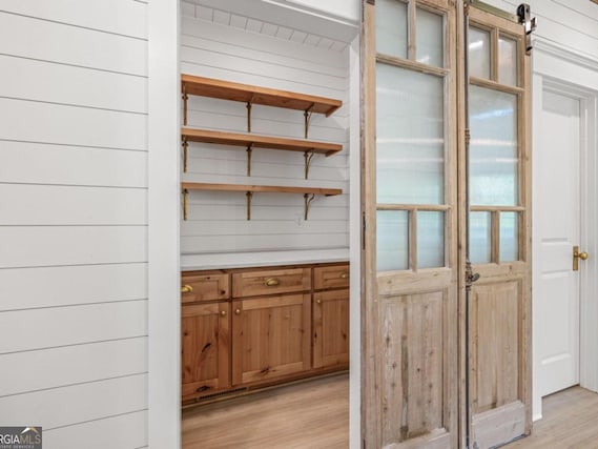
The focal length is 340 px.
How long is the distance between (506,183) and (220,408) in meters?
2.25

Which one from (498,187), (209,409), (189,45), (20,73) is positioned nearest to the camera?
(20,73)

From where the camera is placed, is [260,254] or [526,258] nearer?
[526,258]

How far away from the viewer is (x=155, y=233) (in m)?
1.30

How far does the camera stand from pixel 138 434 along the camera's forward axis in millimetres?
1298

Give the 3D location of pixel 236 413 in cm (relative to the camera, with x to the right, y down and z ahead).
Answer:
(-39, 121, 220)

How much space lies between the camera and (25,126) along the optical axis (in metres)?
1.17

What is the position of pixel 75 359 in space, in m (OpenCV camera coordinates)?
(-0.78, 0.47, 1.23)

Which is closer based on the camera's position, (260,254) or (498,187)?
(498,187)

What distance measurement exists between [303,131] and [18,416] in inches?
102

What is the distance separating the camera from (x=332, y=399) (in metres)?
2.36

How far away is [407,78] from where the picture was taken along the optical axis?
1.63 meters

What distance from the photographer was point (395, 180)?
1614mm

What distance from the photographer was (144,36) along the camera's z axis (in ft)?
4.23

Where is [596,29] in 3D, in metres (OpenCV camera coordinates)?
(2.14, -1.40, 2.38)

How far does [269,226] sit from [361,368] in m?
1.64

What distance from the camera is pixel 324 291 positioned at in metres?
2.58

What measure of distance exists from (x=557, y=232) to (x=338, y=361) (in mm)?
1835

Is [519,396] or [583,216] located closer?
[519,396]

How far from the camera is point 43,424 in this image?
120cm

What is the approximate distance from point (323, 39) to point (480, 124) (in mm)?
1744

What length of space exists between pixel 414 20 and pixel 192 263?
73.3 inches

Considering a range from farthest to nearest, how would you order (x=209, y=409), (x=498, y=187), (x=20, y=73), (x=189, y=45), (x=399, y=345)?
1. (x=189, y=45)
2. (x=209, y=409)
3. (x=498, y=187)
4. (x=399, y=345)
5. (x=20, y=73)
